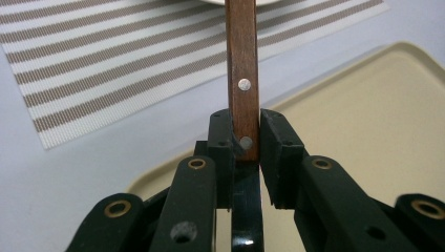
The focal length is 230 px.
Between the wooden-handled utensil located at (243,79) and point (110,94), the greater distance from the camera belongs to point (110,94).
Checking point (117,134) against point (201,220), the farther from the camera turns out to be point (117,134).
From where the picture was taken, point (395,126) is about 231 mm away.
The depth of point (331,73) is 249 mm.
